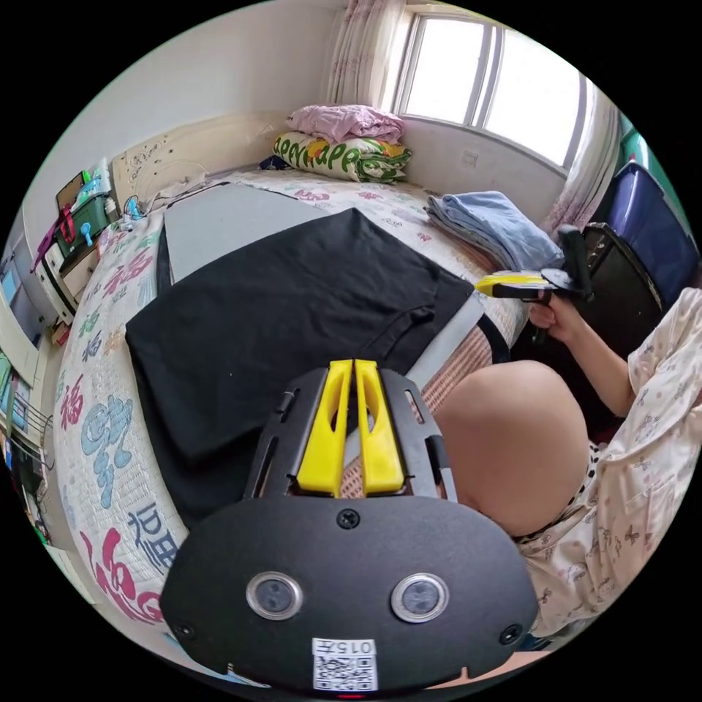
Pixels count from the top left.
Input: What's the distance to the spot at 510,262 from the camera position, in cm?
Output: Close to 67.7 cm.
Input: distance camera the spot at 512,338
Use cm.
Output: Roughly 60.4 cm.
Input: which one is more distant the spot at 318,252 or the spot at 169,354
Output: The farther one is the spot at 318,252.
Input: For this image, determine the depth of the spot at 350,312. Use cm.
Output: 44.4 cm from the camera.
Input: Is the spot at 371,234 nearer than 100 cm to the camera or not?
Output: yes
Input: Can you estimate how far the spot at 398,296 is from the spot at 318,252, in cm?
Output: Estimated: 27.7 cm.
